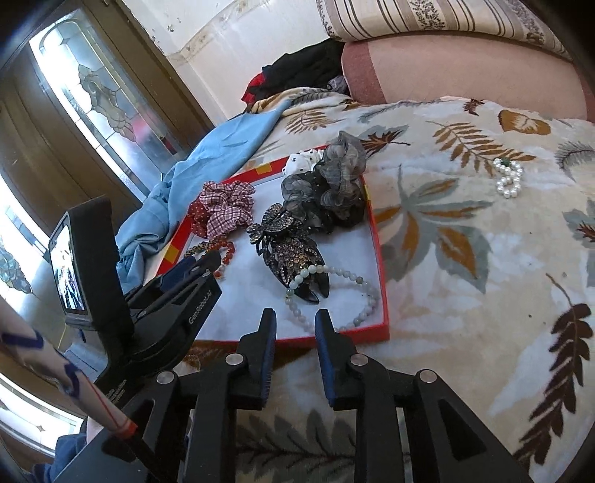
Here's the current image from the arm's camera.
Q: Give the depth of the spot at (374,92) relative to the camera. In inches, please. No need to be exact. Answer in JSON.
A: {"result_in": 18}
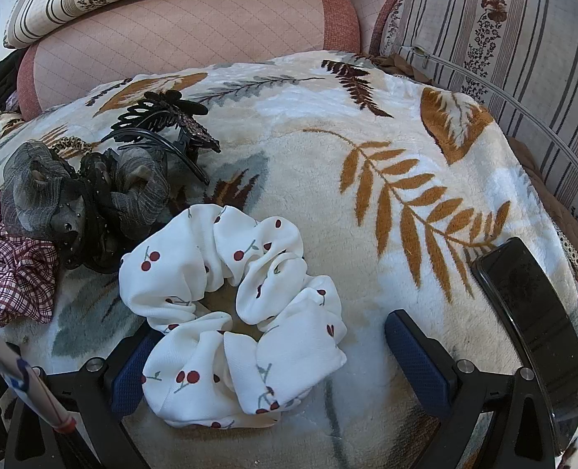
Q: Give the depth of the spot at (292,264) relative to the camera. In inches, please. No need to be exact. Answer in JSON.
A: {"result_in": 3}
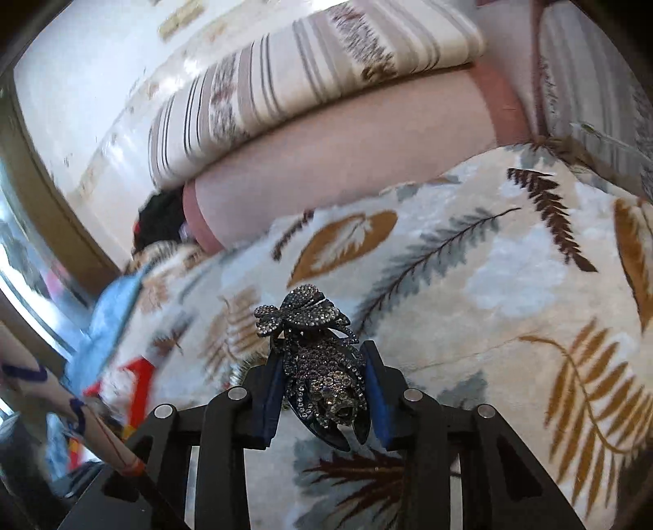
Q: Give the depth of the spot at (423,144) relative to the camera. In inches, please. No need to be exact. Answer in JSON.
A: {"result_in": 14}
